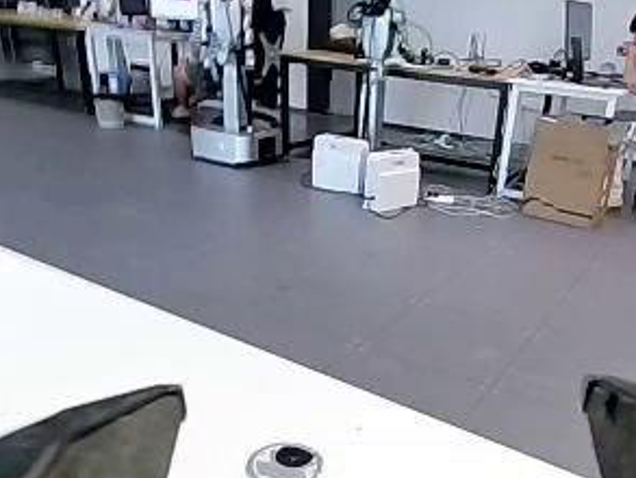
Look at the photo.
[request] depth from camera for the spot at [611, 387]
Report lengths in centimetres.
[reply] Somewhere near 8.8 centimetres.
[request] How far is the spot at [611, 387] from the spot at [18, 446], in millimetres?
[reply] Just about 75 millimetres.
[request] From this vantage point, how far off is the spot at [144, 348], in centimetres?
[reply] I'd estimate 56.0 centimetres.
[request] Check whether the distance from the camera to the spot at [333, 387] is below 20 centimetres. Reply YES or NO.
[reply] NO.
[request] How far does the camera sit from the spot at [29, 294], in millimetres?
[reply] Looks like 660 millimetres.
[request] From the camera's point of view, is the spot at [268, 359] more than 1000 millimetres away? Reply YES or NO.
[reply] NO.
